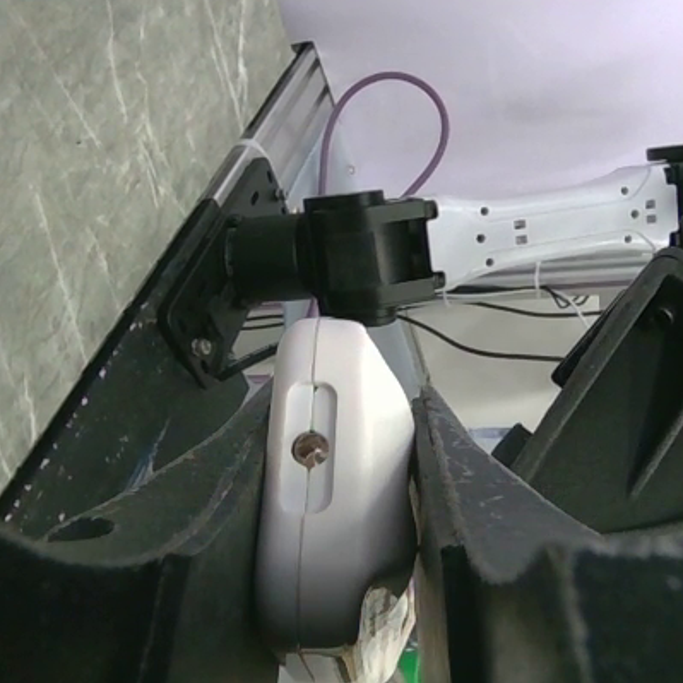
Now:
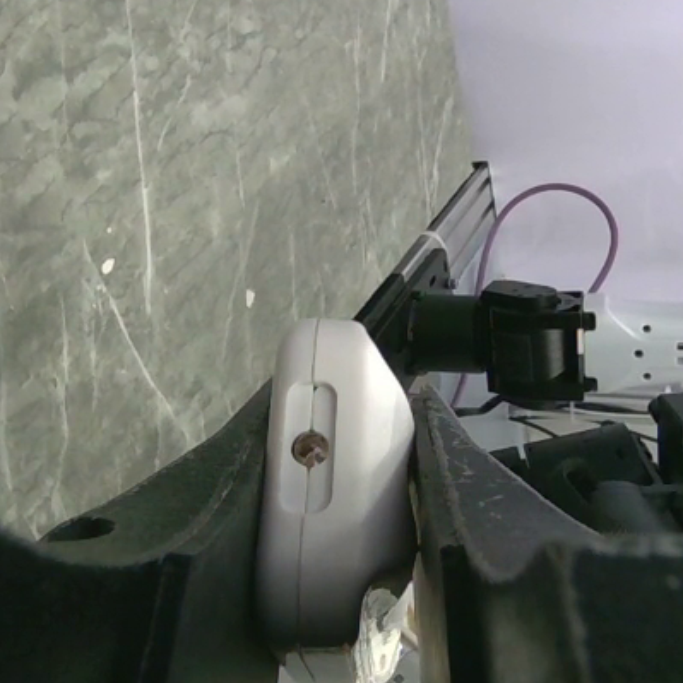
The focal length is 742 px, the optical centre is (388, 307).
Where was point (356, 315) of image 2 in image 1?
[159, 262]
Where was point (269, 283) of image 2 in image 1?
[14, 261]
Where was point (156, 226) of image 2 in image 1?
out of view
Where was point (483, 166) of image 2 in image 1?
[308, 48]
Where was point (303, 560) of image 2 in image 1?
moved
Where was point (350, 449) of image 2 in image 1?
moved
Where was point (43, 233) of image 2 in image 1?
out of view
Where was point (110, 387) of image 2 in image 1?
out of view
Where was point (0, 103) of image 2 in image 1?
out of view
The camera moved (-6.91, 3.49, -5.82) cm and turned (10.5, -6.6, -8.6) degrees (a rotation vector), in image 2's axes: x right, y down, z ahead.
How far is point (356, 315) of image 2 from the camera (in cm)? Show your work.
Same point in image 1: (159, 262)
Lens distortion: small
Without the rotation = (159, 262) rotated by (-10.5, 6.6, 8.6) degrees = (248, 371)
Shift in x = 248 − 356 = -108 px
Pixels from centre = 248 − 388 = -140 px
Depth = (focal length × move right − pixels from centre × move ahead) / shift = (742 × (-6.91) − (-140) × (-5.82)) / (-108) = (-5127.22 − 814.8) / (-108) = -5942.02 / (-108) = 55.0 cm
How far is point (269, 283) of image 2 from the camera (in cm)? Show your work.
Same point in image 1: (14, 261)
Lens distortion: small
Without the rotation = (14, 261) rotated by (-10.5, 6.6, 8.6) degrees = (116, 349)
Shift in x = 116 − 269 = -153 px
Pixels from centre = 116 − 388 = -272 px
Depth = (focal length × move right − pixels from centre × move ahead) / shift = (742 × (-6.91) − (-272) × (-5.82)) / (-153) = (-5127.22 − 1583.04) / (-153) = -6710.26 / (-153) = 43.9 cm
